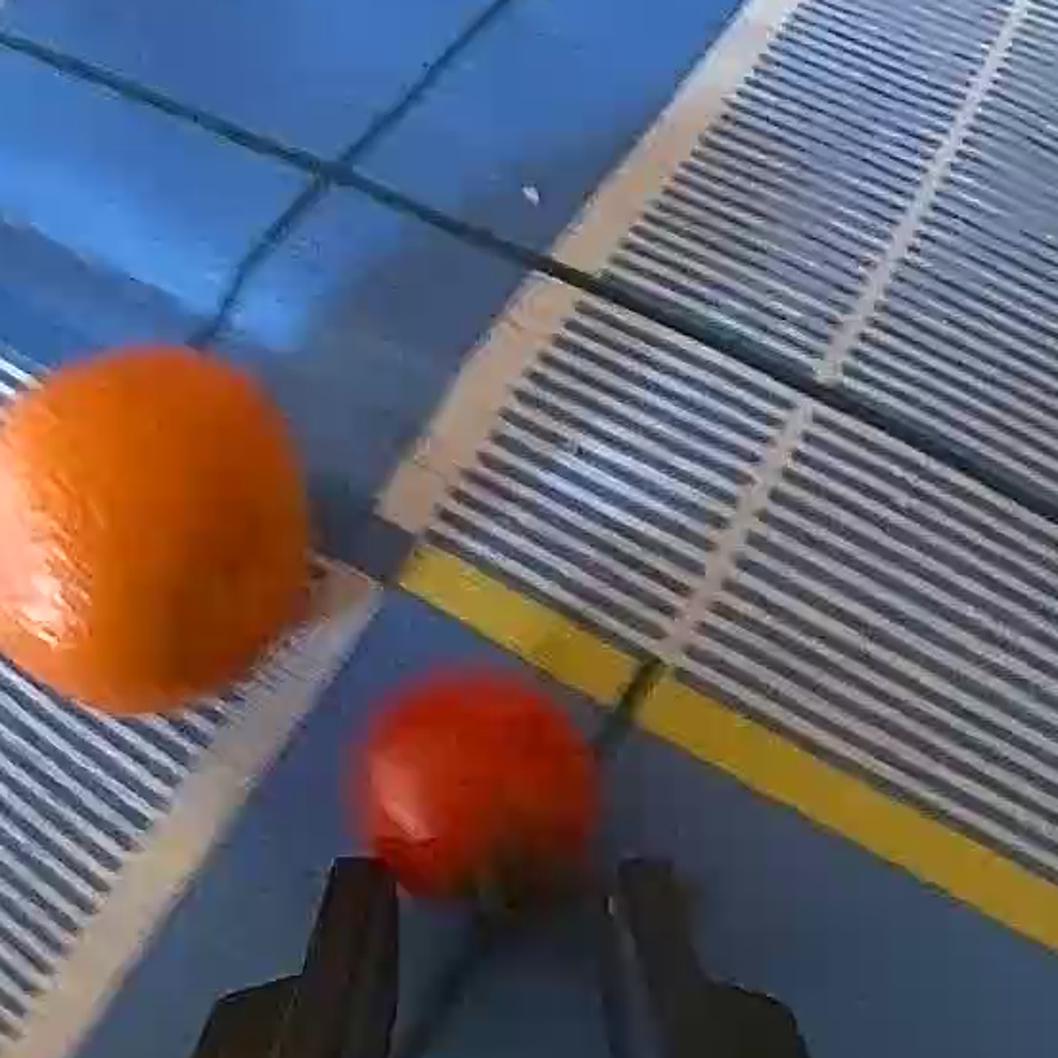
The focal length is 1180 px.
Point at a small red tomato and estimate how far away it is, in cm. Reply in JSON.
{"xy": [476, 777], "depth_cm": 11.3}
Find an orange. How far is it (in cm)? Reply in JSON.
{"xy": [140, 528], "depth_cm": 11.5}
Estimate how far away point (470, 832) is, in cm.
11.3
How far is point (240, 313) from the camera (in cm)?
16.3
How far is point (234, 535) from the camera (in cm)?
11.8
